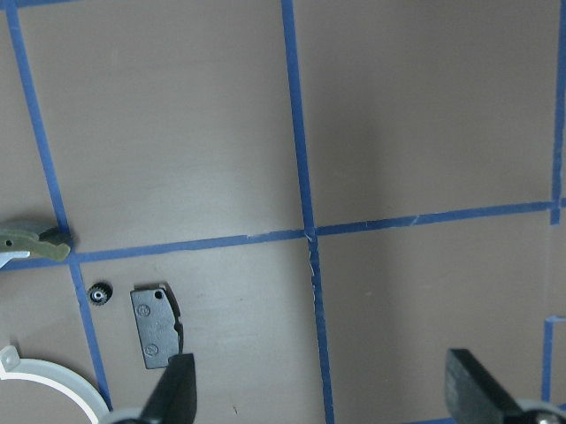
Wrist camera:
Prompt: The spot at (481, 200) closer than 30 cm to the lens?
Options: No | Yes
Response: No

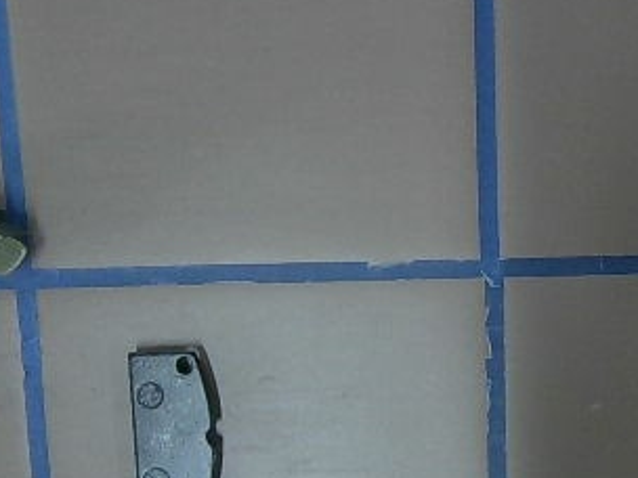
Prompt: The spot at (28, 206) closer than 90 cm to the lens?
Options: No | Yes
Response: Yes

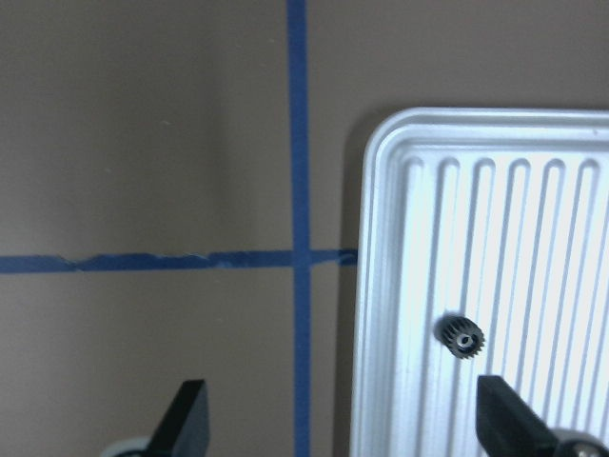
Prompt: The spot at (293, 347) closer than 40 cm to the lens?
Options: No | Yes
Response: Yes

